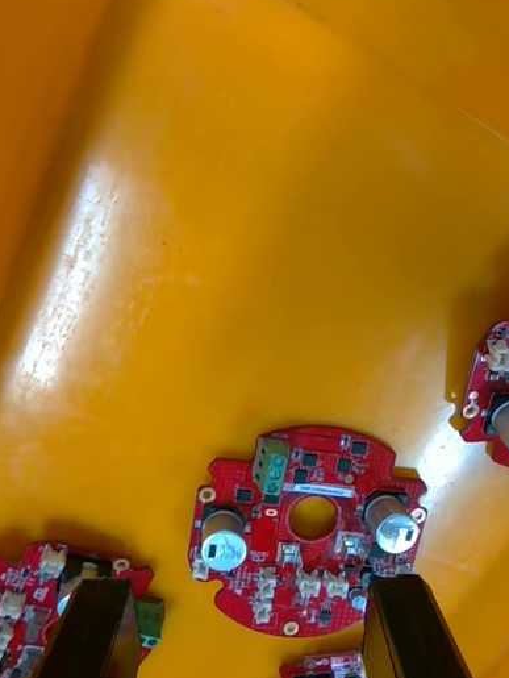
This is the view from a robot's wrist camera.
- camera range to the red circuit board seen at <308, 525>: 20.3 centimetres
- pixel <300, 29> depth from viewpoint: 14.7 centimetres
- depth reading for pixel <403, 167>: 16.2 centimetres
